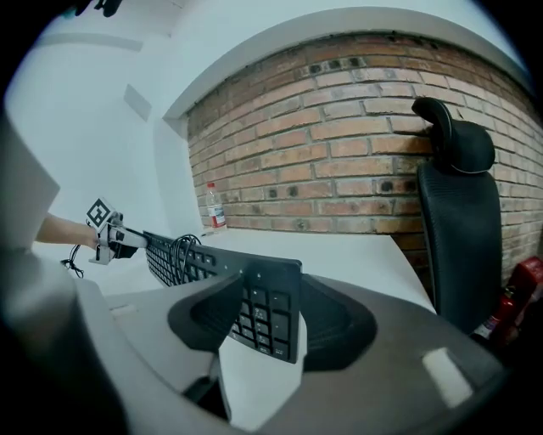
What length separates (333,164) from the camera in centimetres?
34.9

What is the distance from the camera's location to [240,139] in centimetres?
47.0

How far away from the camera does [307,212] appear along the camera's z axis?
1.392 feet

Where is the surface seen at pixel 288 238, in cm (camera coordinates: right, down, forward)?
(5.9, 8.4, 42.6)

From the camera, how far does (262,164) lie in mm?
455

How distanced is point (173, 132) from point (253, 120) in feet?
1.69

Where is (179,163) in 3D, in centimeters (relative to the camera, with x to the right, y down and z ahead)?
(-51.8, -28.0, 61.0)

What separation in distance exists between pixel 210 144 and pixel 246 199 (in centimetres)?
33.5

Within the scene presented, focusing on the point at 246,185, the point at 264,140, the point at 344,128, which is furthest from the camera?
the point at 246,185

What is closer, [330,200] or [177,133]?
[330,200]

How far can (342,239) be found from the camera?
357 mm

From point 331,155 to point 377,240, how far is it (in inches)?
11.16

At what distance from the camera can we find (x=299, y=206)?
43.2 cm

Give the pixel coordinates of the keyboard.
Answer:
(263, 306)

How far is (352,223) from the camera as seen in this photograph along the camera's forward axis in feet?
1.20

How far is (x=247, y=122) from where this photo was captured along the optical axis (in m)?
0.44

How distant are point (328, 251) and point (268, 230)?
26.2 centimetres

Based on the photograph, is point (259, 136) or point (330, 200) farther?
point (259, 136)
